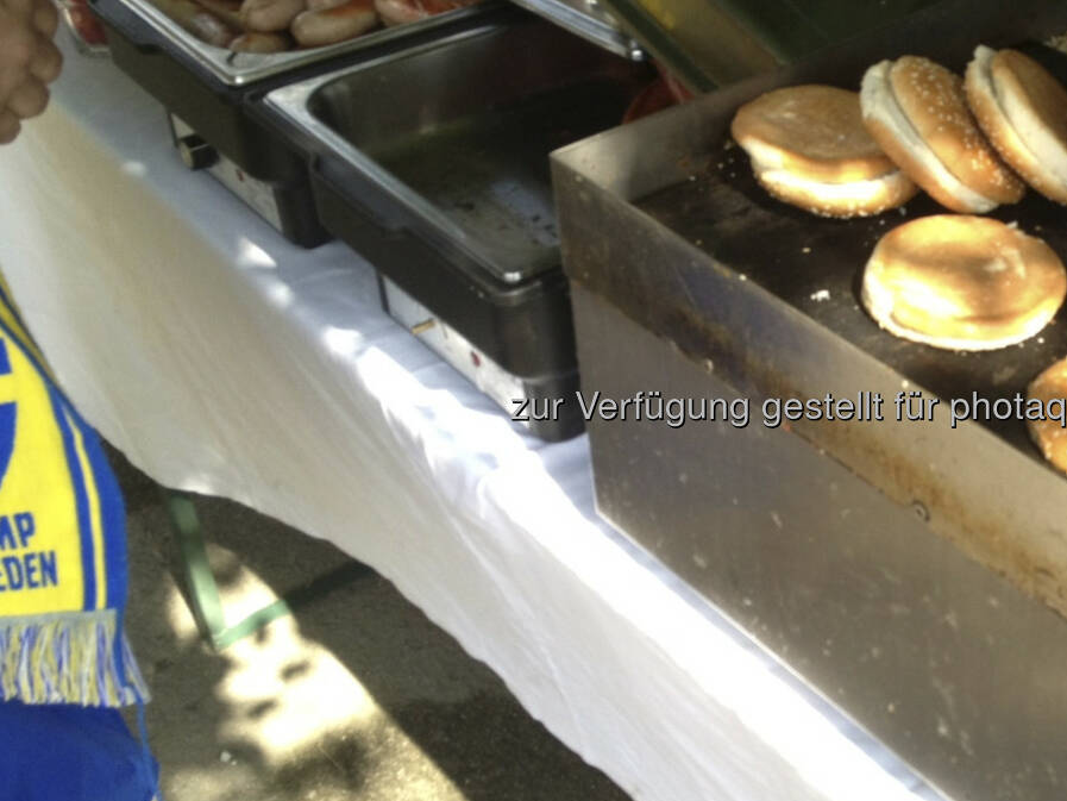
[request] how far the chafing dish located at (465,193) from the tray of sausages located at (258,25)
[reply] About 24 centimetres apart.
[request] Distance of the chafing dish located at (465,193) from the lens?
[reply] The chafing dish located at (465,193) sits about 156 centimetres away.
